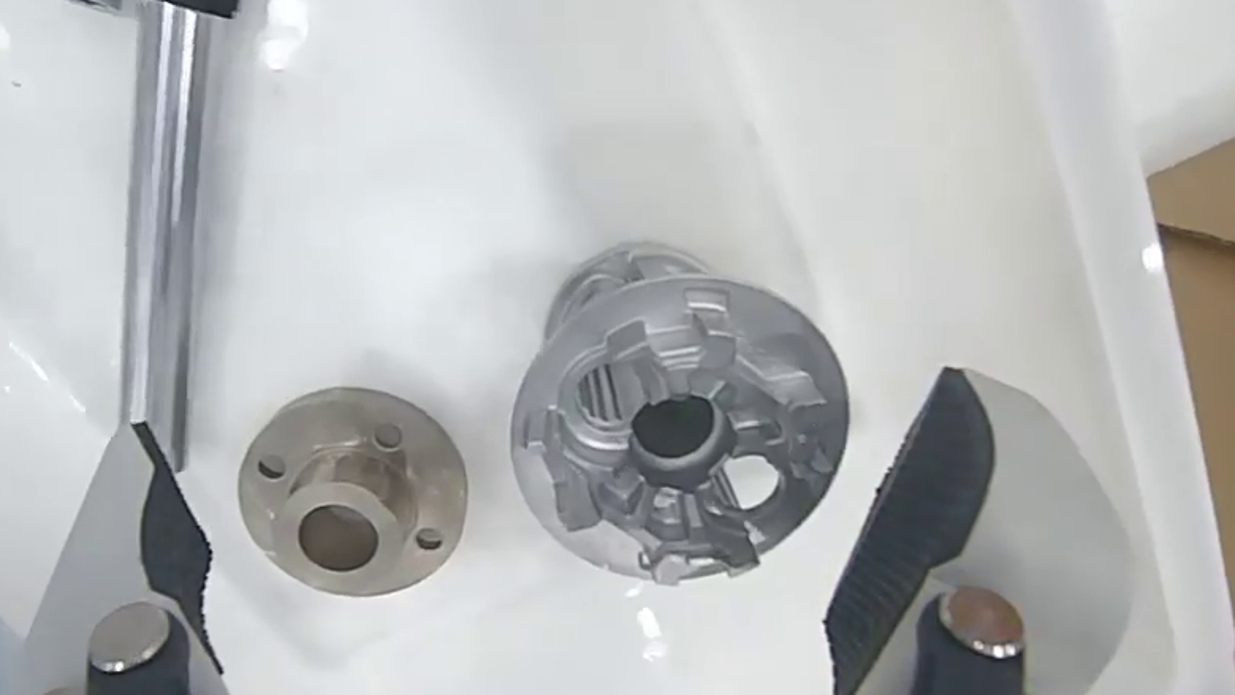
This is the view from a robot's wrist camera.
1. What width must the gripper clear to close on the round cast-metal hub @ (349, 485) (millimeters)?
55mm.
